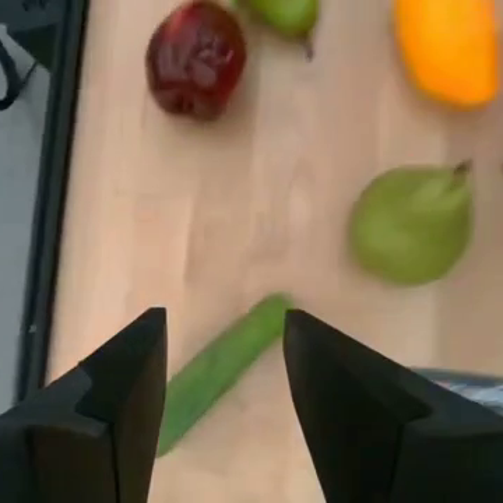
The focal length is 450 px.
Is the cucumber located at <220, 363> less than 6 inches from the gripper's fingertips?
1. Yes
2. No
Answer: 2
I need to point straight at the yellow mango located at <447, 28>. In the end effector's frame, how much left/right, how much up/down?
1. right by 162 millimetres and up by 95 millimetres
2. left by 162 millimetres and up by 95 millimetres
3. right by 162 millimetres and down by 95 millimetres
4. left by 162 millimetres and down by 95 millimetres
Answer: 1
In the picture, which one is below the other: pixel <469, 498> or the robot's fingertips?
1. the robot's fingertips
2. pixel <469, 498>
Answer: 2
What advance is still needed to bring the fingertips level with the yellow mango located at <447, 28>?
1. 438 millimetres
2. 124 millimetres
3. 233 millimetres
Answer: 3
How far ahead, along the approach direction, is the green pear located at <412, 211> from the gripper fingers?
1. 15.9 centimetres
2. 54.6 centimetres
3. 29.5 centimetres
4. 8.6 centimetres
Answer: 1
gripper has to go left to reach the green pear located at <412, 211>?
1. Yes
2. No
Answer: 2
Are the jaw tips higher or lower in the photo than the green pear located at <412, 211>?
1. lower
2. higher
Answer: 1
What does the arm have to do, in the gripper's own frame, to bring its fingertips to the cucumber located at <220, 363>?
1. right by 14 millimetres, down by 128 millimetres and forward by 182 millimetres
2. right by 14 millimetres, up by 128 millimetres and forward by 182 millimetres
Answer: 1
